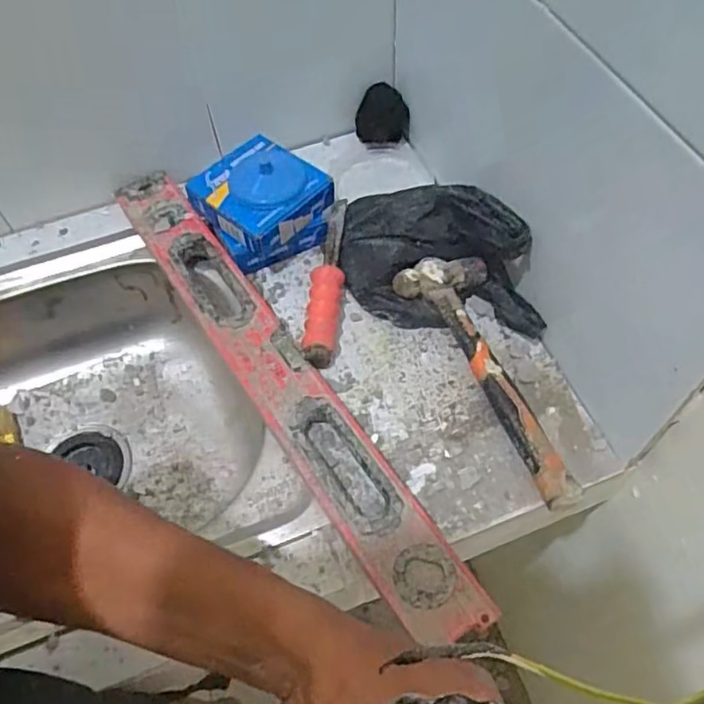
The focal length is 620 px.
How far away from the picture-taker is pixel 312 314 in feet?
1.936

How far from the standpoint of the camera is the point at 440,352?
594mm

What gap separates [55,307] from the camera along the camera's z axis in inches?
27.53

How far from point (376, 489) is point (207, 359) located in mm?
311

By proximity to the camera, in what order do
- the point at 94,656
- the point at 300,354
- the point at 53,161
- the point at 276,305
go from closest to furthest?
the point at 94,656 < the point at 300,354 < the point at 276,305 < the point at 53,161

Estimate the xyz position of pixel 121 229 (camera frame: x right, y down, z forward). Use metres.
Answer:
(-0.259, -0.137, 0.694)

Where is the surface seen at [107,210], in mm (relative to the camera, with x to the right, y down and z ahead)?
(-282, -163, 713)

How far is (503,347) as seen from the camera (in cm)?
59.1

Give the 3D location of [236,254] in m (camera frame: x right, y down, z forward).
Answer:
(-0.118, -0.099, 0.630)

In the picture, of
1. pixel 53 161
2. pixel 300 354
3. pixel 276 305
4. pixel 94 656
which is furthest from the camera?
pixel 53 161

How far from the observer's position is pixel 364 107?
0.734 m

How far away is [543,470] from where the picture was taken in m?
0.499

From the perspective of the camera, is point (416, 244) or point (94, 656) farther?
point (416, 244)

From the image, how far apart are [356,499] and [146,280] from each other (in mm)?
367

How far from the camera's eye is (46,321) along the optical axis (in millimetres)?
704

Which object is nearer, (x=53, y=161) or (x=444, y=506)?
(x=444, y=506)

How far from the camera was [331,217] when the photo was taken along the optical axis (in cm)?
65.6

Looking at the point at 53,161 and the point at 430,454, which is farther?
the point at 53,161

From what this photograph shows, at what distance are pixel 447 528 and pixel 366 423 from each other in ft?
0.379

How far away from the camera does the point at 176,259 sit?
637mm

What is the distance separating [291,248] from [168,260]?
0.128 m

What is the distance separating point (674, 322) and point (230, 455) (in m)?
0.553

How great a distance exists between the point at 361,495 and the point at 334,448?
50 millimetres
